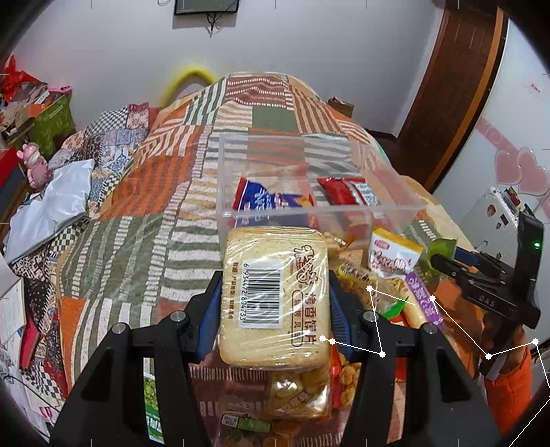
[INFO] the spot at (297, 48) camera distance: 1.150 metres
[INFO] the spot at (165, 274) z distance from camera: 0.202 metres
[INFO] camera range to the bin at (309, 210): 0.191 metres
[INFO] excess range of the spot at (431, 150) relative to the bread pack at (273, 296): 1.495 metres
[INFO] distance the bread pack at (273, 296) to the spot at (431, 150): 2.272 metres
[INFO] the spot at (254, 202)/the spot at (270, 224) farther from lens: the spot at (254, 202)
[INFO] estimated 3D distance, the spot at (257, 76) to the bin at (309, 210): 0.596 metres
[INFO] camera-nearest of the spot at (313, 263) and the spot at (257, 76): the spot at (313, 263)
